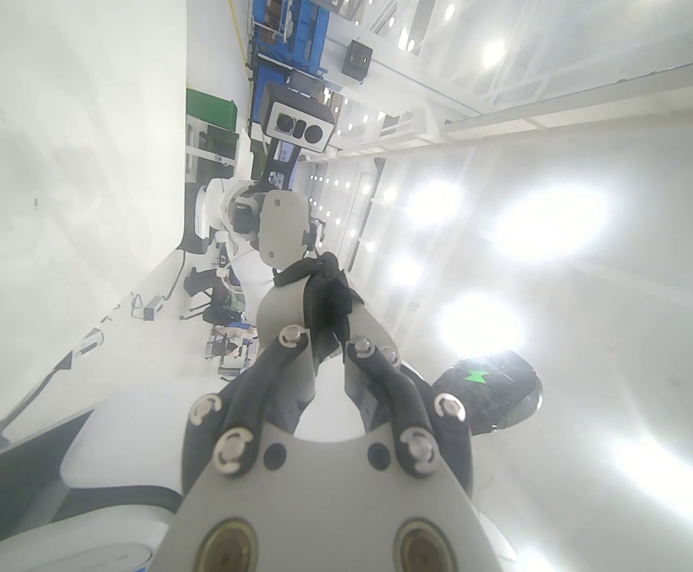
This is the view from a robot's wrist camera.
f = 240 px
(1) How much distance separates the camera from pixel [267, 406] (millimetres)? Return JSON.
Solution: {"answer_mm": 69}
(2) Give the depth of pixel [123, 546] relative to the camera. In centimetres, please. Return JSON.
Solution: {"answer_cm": 31.2}
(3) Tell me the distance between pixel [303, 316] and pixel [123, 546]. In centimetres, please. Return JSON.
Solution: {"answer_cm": 46.1}
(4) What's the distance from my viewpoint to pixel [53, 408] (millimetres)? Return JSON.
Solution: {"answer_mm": 1239}
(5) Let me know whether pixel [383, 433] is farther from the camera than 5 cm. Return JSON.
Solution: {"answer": true}
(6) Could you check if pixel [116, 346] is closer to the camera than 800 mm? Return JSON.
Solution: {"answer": false}
